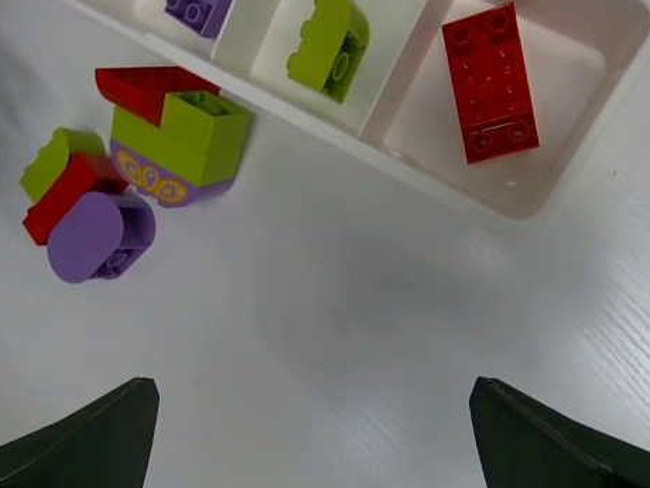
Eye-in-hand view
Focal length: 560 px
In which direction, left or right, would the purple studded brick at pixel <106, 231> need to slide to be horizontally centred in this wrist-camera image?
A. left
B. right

B

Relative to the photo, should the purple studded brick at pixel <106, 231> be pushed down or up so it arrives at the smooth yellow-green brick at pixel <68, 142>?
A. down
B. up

B

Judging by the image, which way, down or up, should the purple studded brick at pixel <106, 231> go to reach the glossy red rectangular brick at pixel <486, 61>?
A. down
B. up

B

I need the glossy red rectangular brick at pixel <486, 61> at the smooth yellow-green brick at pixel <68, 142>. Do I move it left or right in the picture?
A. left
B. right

A

